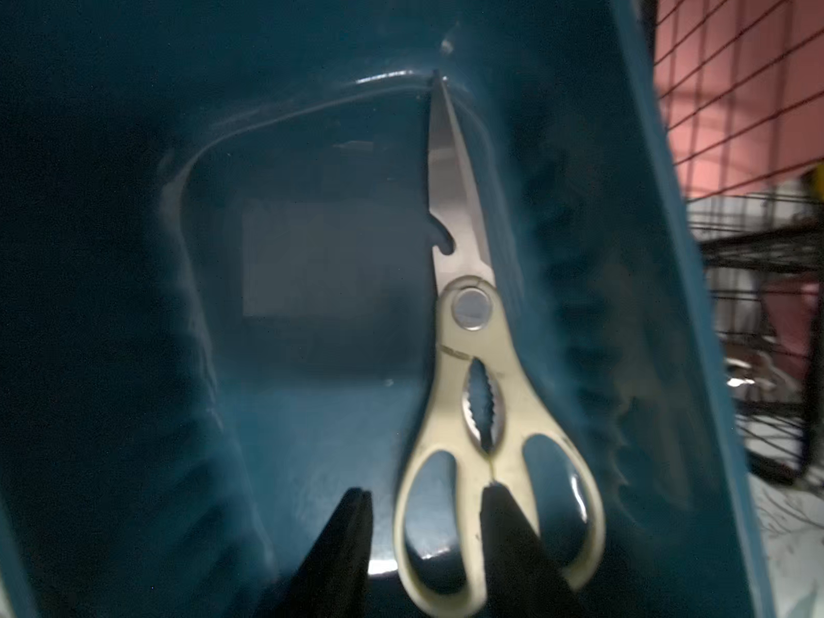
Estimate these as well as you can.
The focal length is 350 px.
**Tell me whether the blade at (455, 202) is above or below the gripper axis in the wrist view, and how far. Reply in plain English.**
Target offset 62 millimetres up.

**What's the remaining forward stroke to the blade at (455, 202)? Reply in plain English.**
74 millimetres along the approach axis.

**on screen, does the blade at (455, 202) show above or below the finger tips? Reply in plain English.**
The blade at (455, 202) appears above the finger tips in the camera image.

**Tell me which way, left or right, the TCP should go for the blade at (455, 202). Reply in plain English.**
Right, as far as I can tell.

